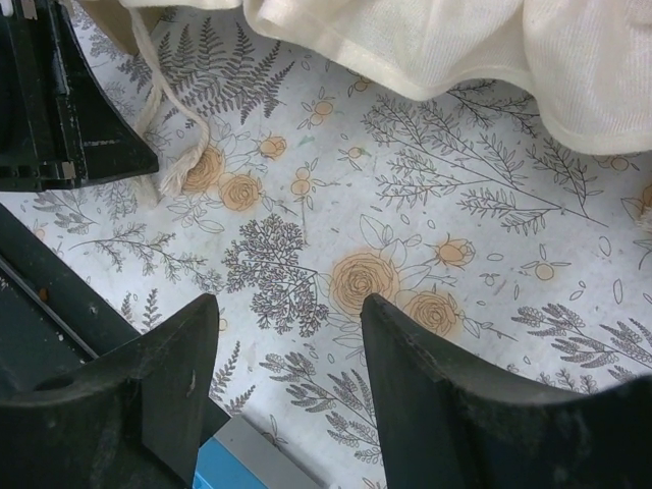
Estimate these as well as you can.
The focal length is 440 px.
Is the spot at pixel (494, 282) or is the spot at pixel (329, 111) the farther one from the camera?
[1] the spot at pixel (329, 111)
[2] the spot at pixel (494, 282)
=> 1
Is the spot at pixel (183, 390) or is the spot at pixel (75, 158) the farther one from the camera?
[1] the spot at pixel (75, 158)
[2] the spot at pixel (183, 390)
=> 1
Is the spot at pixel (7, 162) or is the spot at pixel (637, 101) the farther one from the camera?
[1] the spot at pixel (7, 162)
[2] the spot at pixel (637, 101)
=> 1
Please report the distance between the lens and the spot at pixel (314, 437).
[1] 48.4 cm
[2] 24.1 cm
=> 2
